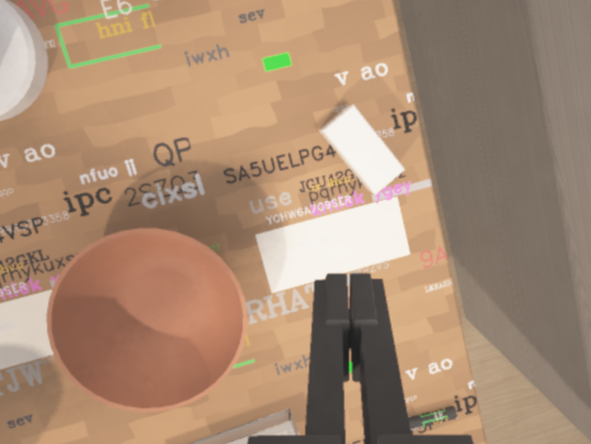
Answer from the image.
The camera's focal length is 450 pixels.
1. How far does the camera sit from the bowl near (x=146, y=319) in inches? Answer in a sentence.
Its depth is about 14.4 inches.
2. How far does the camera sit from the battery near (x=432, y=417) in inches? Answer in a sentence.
Its depth is about 15.3 inches.
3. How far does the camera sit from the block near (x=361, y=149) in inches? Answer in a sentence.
Its depth is about 12.7 inches.
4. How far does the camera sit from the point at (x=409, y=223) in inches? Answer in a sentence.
Its depth is about 14.3 inches.
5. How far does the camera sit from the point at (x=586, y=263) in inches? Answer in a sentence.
Its depth is about 25.1 inches.
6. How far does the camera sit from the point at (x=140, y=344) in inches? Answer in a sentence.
Its depth is about 14.5 inches.
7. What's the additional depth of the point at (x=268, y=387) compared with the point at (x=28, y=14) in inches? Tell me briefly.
2.6 inches farther.
